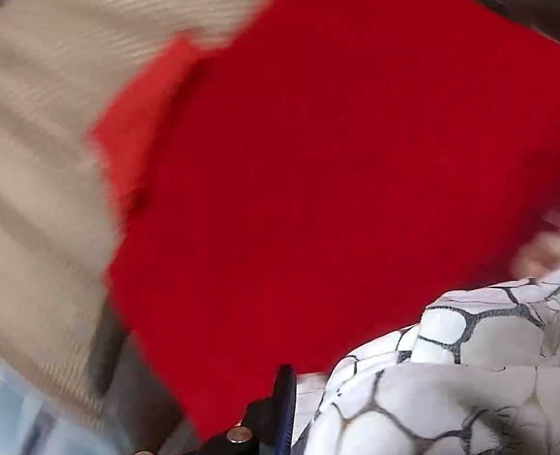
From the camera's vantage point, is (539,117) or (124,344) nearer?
(539,117)

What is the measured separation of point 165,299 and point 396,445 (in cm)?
54.1

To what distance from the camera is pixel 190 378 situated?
509 millimetres

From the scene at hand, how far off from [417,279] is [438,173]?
11.8cm

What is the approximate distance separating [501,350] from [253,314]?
39.8cm

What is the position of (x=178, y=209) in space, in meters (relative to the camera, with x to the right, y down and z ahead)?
(-0.169, -0.034, 0.520)

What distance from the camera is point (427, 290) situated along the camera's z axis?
0.31 m

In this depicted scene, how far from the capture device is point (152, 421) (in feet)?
2.15

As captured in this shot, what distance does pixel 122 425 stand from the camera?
0.75 m

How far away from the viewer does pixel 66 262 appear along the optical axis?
0.86m

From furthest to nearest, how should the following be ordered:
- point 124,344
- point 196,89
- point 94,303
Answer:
point 94,303 → point 124,344 → point 196,89

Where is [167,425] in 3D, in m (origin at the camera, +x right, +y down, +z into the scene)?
(-0.285, 0.457, 0.628)

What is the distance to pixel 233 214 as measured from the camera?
46.2 cm

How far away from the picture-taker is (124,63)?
703 mm

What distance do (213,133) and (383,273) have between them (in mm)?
320

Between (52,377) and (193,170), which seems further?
(52,377)

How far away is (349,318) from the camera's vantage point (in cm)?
36.2

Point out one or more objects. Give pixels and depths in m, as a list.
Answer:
- folded red garment (349, 157): 0.371 m
